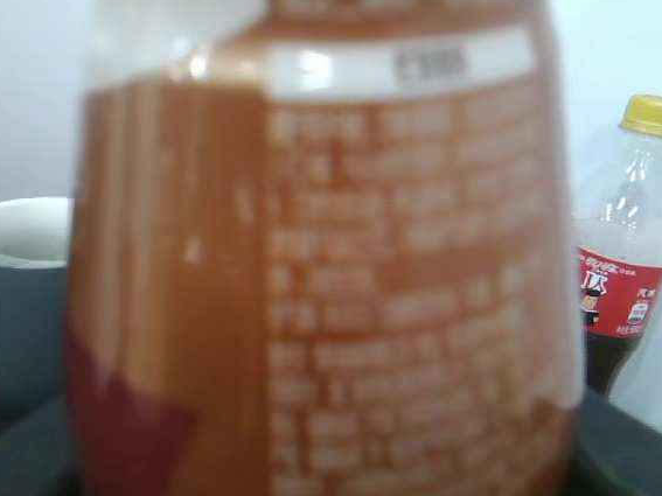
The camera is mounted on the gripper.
### So how far away from us is the cola bottle at pixel (625, 288) in this picture? (Unit: mm)
Answer "null" if you can't see it.
Roughly 313 millimeters.

